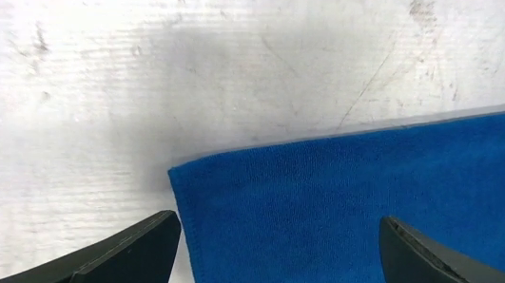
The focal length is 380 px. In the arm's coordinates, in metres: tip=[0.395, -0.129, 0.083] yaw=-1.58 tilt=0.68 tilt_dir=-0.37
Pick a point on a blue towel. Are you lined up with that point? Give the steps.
Blue towel: at (280, 218)
Where the gripper would land if it went straight down: (251, 182)
Error right in the picture ≈ 0.016 m
Error up in the picture ≈ -0.023 m
Picture right, in the arm's axes = (cos(yaw), sin(yaw)) = (cos(-1.58), sin(-1.58)) = (-0.009, -1.000)
Picture up, in the arm's axes = (-sin(yaw), cos(yaw)) = (1.000, -0.009)
Move = error right × picture right + error up × picture up = 0.016 × (-0.009, -1.000) + (-0.023) × (1.000, -0.009) = (-0.023, -0.016) m
Target = tip + move = (0.395, -0.129) + (-0.023, -0.016) = (0.372, -0.145) m
Length of the move = √((-0.023)² + (-0.016)²) = 0.028 m
Lined up (within 0.02 m)? 0.028 ≥ 0.02, so no
